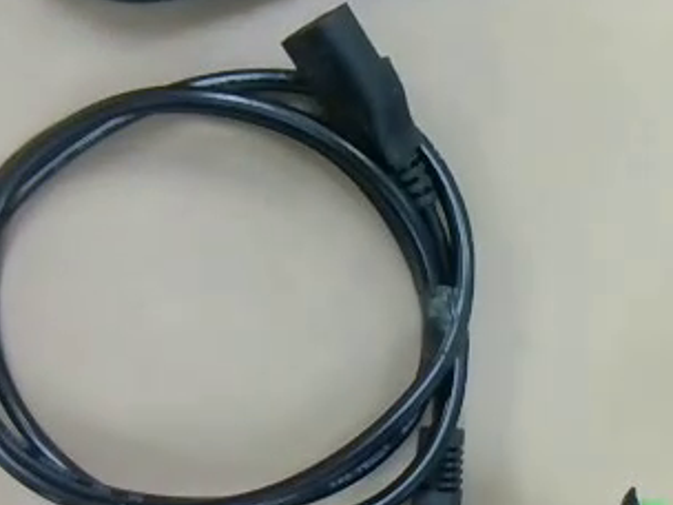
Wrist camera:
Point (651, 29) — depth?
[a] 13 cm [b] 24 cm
b

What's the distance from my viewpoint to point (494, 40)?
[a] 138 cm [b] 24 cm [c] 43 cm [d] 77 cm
b

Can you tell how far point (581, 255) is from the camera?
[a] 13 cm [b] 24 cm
b

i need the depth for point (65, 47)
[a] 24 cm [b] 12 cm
a

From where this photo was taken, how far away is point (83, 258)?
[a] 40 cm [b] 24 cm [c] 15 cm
b

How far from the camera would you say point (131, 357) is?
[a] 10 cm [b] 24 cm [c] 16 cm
b

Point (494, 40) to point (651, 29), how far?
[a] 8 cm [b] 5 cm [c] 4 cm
b

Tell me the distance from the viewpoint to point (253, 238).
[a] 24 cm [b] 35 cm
a

